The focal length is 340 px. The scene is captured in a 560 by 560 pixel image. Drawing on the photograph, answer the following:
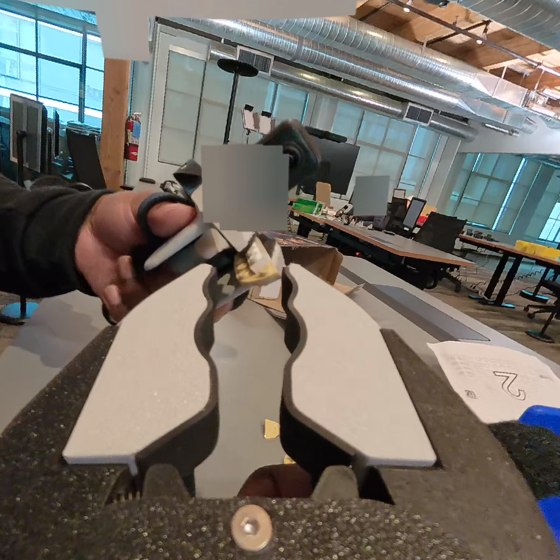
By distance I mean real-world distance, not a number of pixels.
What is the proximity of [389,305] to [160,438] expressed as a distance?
667 millimetres

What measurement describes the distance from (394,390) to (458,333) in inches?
24.02

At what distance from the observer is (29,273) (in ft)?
0.934

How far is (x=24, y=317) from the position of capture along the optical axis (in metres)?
1.595

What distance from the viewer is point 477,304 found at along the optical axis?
4573mm

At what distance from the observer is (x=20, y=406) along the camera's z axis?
0.227 m

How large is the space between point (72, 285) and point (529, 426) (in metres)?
0.317

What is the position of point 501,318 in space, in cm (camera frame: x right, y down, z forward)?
(254.0, 46.8, 420.8)

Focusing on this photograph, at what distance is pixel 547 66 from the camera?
15.720ft

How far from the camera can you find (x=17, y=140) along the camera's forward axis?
154.6 cm

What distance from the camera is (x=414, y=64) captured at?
507.4 cm

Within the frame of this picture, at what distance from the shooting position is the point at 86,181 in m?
2.101

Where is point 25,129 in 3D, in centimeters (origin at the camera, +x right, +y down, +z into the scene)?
(-122.1, -71.1, 154.6)

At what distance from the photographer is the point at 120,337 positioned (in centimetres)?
8.5

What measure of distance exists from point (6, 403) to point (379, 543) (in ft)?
0.925

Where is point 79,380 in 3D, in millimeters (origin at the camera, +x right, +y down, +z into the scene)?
(-46, 23, 72)

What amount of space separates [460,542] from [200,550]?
0.128 feet
